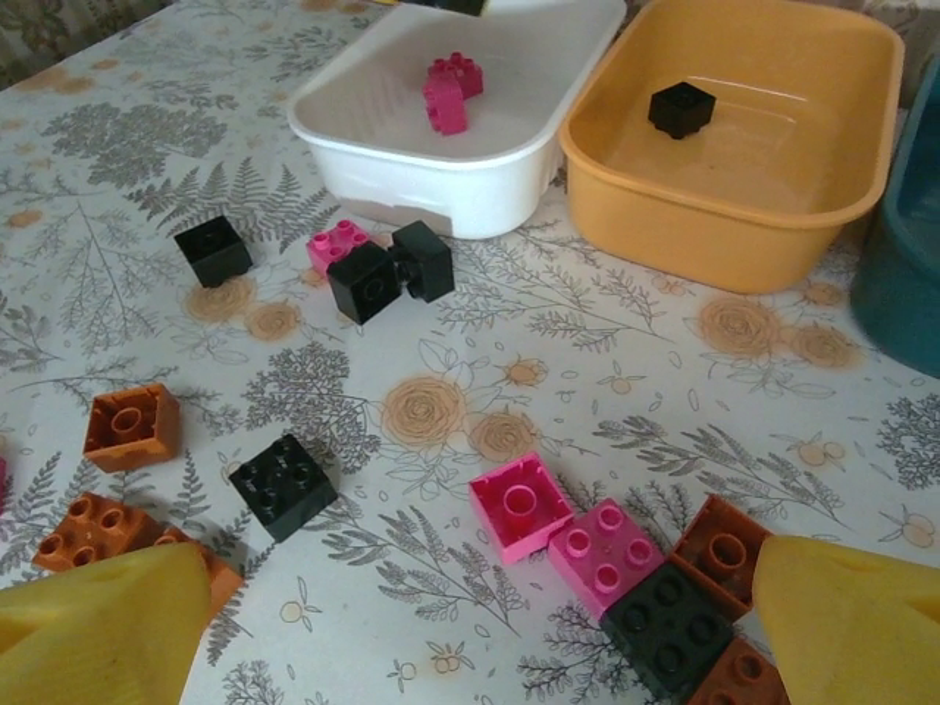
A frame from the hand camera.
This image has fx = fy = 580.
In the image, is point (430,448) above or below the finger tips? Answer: Above.
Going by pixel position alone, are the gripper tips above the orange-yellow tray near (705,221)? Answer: No.
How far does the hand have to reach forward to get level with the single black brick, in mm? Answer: Approx. 352 mm.
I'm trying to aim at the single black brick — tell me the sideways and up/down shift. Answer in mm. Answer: 145 mm right, 58 mm up.
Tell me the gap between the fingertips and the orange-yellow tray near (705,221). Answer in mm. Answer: Approx. 240 mm.
